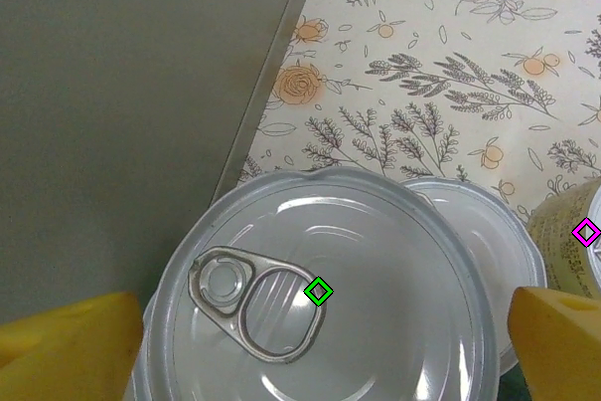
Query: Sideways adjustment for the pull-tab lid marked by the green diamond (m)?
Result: Should be 0.002 metres to the left.
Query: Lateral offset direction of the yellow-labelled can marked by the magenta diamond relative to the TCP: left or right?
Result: Easy: right.
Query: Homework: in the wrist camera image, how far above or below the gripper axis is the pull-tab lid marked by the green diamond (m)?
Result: 0.010 metres up in the tool frame.
